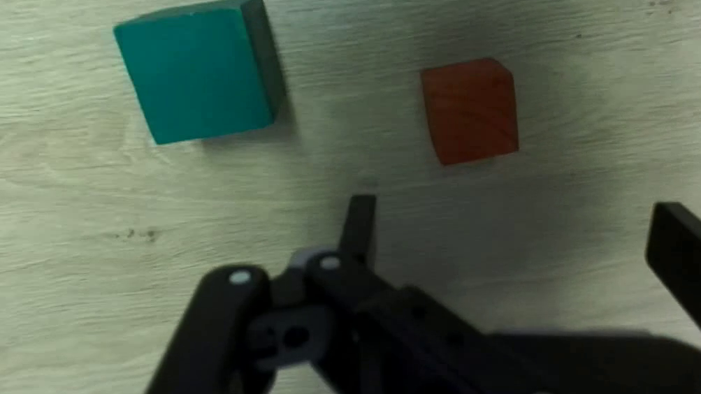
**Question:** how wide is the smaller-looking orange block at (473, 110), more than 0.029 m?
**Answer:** yep

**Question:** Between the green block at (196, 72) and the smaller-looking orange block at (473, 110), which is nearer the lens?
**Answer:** the green block

